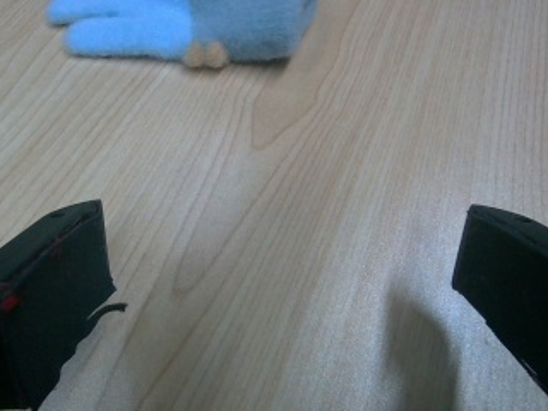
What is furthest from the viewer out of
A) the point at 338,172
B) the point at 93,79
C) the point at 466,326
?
the point at 93,79

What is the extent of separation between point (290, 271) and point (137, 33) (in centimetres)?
12.0

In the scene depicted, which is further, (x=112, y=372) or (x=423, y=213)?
(x=423, y=213)

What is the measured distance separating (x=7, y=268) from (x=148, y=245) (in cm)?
5.4

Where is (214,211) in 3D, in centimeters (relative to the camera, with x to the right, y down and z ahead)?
(-1.9, 0.2, 11.9)

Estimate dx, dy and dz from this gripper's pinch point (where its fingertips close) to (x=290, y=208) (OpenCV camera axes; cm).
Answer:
(0.3, -0.6, 0.8)

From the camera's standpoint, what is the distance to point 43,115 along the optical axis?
140mm

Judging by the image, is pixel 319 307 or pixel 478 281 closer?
pixel 478 281

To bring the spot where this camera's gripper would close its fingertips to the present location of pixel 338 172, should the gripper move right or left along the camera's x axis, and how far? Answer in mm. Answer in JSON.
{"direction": "right", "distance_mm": 20}

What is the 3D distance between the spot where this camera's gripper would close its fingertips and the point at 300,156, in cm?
3.2

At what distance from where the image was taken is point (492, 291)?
0.080 meters

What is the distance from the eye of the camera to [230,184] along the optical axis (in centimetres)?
12.5

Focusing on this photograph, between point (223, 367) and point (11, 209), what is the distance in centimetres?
8.8

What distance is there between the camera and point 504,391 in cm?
9.5

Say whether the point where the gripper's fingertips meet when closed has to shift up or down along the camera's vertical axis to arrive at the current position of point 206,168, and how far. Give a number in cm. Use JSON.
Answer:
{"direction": "up", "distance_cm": 1.9}

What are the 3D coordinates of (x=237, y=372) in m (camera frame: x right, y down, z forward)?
(-0.010, 0.043, 0.094)

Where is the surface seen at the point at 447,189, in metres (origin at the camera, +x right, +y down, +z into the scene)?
(0.057, -0.005, 0.127)

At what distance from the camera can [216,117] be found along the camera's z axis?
142 mm

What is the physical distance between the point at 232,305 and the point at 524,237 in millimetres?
70

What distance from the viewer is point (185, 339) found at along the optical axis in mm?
98

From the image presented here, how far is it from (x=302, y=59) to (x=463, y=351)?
12.4cm

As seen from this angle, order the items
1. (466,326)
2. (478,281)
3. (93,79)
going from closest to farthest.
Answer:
1. (478,281)
2. (466,326)
3. (93,79)

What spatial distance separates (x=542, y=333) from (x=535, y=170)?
83 millimetres

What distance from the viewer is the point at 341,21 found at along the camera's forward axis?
0.578 feet

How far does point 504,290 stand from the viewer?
7.7 centimetres

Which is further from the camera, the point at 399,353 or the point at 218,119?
the point at 218,119

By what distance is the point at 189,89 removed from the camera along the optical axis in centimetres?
14.9
